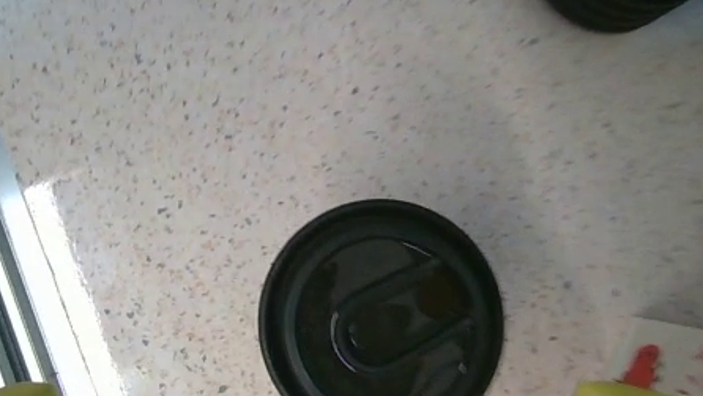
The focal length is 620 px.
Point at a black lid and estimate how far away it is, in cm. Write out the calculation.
Pixel: (382, 303)
Opposite edges: (260, 324), (502, 324)
Span in the image = 502 − 260 = 242 px
Real span ≈ 8.6 cm
Distance = focal length × real span / span in the image = 620 × 8.6 / 242 = 22.0 cm
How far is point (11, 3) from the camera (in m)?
0.350
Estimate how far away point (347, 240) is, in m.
0.218
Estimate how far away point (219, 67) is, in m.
0.346
